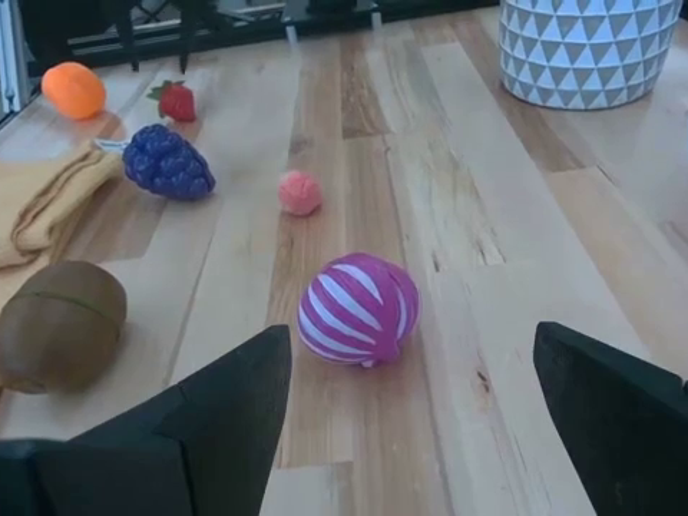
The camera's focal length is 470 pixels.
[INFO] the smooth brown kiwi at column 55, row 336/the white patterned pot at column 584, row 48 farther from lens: The white patterned pot.
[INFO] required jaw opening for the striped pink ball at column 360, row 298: 4.6cm.
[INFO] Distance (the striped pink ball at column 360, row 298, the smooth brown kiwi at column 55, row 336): 13.7cm.
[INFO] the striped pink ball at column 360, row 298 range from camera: 18.7cm.
